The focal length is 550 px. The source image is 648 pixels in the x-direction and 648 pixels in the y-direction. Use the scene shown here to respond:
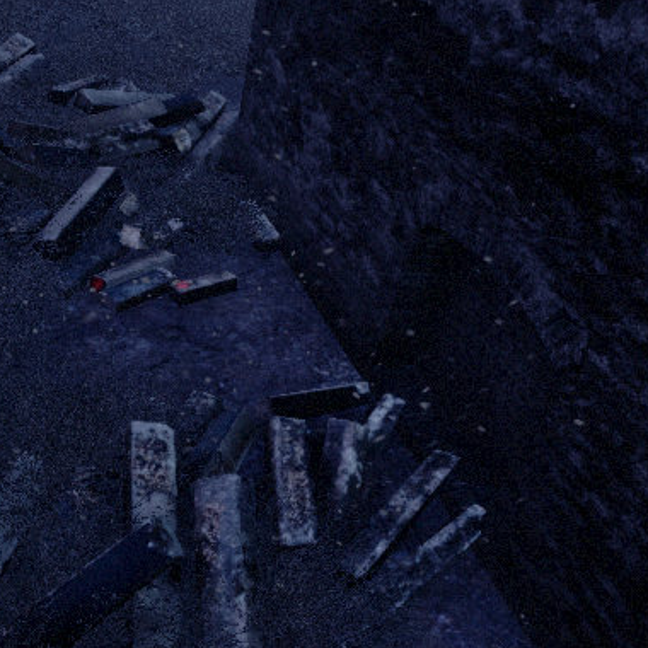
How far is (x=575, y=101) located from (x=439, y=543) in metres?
2.34

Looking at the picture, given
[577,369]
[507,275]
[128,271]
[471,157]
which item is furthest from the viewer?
[128,271]

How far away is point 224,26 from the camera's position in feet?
35.0

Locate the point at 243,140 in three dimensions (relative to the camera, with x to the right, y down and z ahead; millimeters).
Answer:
(-796, -1931, 6123)

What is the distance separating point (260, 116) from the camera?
5620 millimetres

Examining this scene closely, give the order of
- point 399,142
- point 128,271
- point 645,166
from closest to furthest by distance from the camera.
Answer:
point 645,166, point 399,142, point 128,271

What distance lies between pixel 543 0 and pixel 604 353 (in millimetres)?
1608

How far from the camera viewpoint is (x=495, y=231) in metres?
2.77

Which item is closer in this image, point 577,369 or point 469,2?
point 577,369

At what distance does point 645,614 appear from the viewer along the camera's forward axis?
209 cm

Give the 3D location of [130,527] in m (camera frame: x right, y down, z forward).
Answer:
(-0.76, 0.83, 2.33)

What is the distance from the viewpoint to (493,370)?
339cm

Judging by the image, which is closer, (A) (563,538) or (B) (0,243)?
(A) (563,538)

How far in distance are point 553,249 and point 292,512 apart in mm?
1776

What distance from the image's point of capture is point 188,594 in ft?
7.34

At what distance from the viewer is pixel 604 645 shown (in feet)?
7.52

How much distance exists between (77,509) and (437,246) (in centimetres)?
243

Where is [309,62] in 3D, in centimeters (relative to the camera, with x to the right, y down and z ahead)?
(-7, -208, 454)

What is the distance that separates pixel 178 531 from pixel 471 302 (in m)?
2.22

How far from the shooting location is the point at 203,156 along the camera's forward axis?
19.4 ft

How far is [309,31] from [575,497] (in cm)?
398

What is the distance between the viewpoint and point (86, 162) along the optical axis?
5150 mm

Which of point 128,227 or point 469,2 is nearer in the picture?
point 469,2
